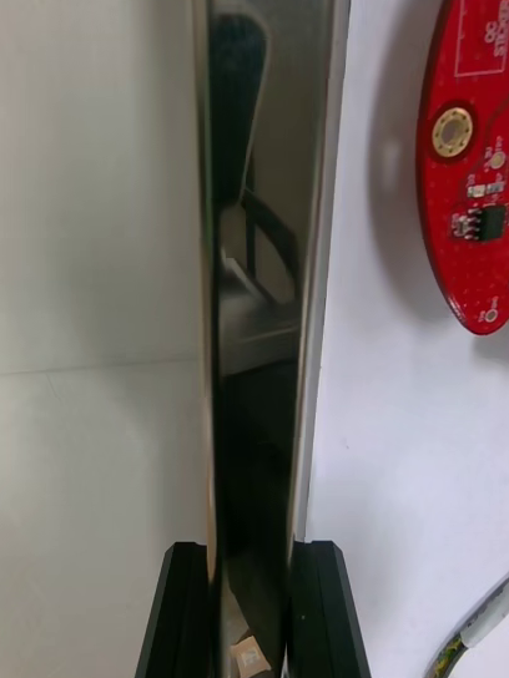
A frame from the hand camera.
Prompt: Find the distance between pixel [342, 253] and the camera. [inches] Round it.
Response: 4

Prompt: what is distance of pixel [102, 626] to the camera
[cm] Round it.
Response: 15

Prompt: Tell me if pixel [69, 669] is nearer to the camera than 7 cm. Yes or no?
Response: No.

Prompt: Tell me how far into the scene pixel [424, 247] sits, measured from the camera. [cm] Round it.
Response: 10

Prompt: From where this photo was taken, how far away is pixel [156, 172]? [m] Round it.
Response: 0.09

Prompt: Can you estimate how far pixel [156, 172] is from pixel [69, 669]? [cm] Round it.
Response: 16

